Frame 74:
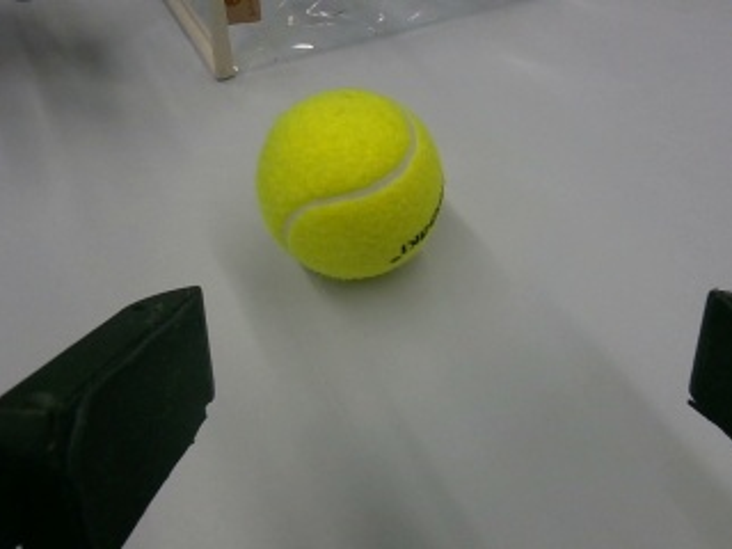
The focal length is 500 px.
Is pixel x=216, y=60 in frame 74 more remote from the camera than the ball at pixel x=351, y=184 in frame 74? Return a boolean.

true

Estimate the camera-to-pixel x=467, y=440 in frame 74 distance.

6 inches

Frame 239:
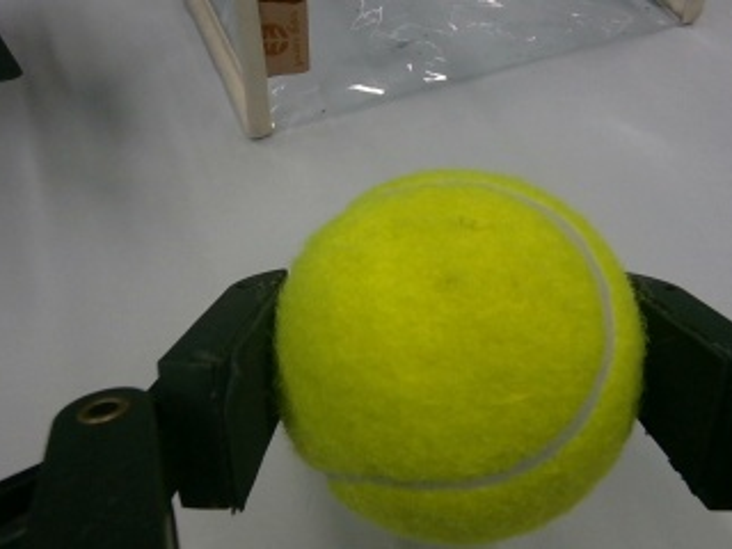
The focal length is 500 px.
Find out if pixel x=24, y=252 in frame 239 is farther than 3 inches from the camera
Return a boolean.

true

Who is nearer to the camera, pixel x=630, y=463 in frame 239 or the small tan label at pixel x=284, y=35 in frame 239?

pixel x=630, y=463 in frame 239

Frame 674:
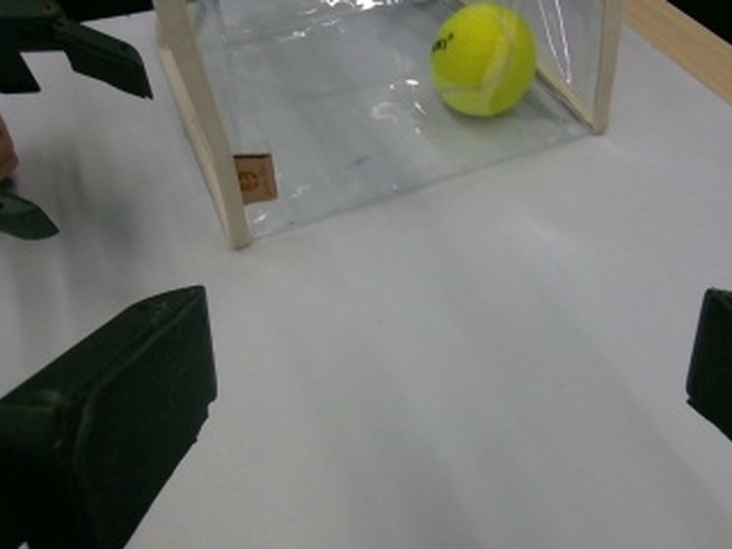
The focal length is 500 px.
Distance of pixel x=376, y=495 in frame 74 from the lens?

6 inches

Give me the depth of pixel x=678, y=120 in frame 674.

13 inches

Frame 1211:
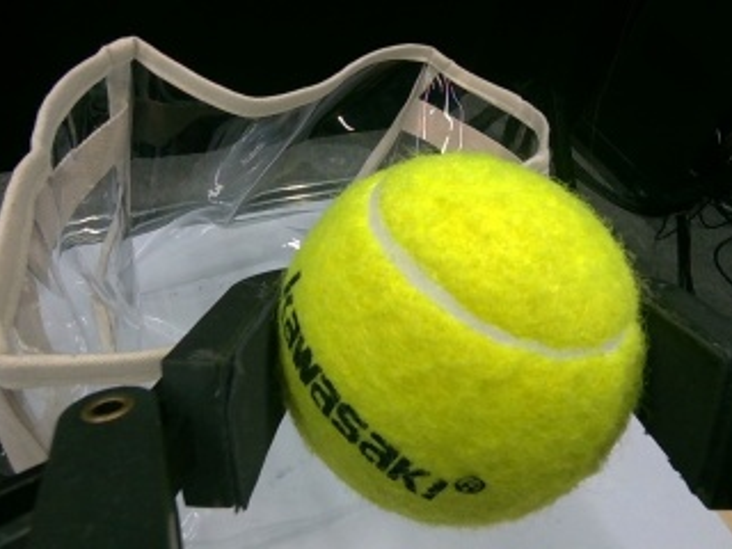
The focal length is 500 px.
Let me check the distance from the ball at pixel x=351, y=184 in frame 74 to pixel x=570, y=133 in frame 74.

6 inches

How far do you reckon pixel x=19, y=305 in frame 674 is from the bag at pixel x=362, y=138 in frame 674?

8 inches

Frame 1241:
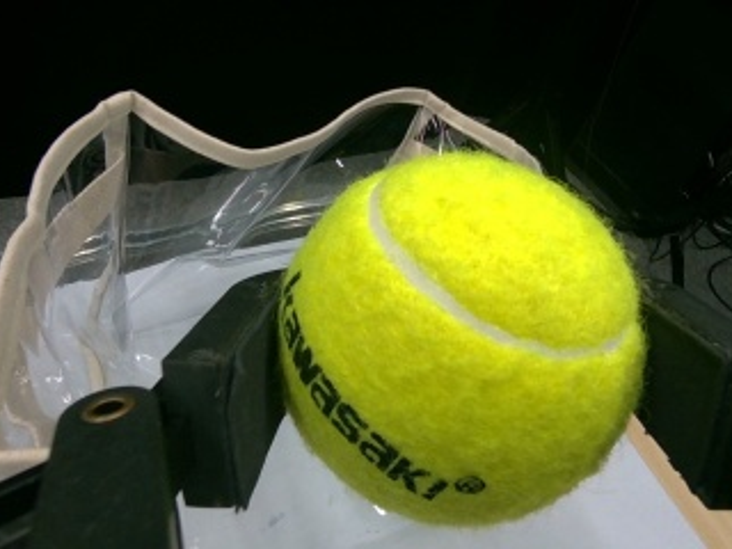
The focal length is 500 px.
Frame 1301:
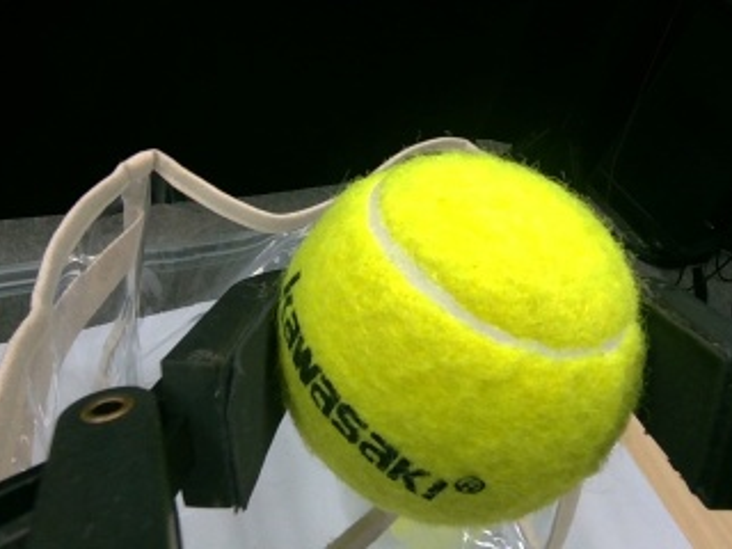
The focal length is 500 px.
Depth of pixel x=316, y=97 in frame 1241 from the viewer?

48 inches

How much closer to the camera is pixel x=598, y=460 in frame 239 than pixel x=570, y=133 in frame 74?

7 inches

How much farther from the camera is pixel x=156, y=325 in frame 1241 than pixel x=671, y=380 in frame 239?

13 inches

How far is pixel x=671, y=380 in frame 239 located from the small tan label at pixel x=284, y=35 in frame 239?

7 inches

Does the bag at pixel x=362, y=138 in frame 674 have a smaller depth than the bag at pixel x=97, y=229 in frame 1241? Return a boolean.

false

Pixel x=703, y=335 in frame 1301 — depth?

3 inches

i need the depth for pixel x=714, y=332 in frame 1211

3 inches

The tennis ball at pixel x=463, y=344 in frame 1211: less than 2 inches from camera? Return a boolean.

false

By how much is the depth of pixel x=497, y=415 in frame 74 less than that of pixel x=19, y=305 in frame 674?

4 inches

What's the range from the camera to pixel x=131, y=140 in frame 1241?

10 inches

